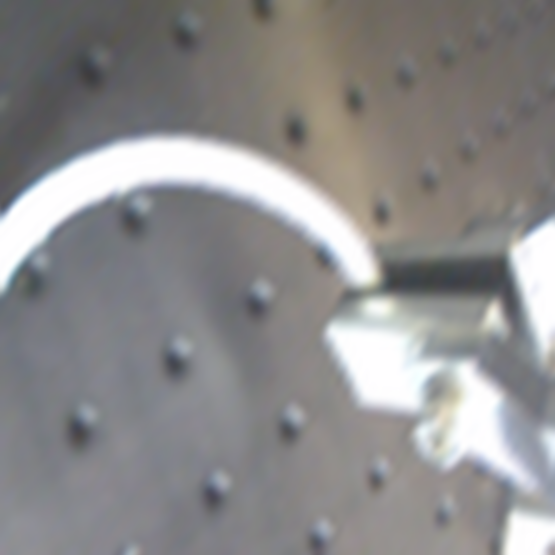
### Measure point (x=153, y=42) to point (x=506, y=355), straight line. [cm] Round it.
about 9 centimeters

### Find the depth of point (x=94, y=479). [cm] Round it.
about 13 centimeters

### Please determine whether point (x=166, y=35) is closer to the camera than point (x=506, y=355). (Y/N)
N

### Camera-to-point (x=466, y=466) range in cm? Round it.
about 22 centimeters

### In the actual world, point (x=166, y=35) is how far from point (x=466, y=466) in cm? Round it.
about 14 centimeters

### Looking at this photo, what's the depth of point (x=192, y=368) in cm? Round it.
about 15 centimeters

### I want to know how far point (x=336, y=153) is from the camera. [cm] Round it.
about 18 centimeters

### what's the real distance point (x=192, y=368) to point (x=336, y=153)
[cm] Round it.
about 6 centimeters

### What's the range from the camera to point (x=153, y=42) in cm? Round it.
about 14 centimeters

